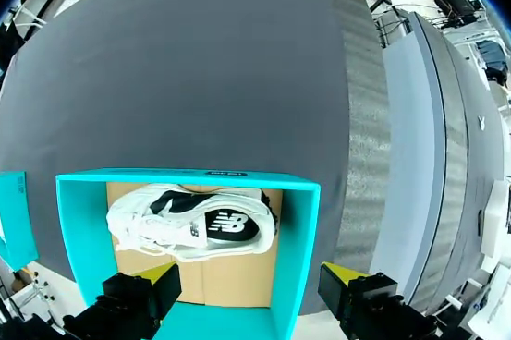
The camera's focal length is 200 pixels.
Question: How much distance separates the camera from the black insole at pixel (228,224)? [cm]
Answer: Looks like 27.7 centimeters.

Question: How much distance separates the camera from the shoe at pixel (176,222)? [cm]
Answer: Looks like 24.6 centimeters.

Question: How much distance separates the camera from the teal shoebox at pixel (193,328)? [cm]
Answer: Looks like 29.8 centimeters.

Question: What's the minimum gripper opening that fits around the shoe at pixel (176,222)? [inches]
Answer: My estimate is 3.8 inches.

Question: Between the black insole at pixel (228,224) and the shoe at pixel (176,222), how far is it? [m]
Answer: Best guess: 0.074 meters.

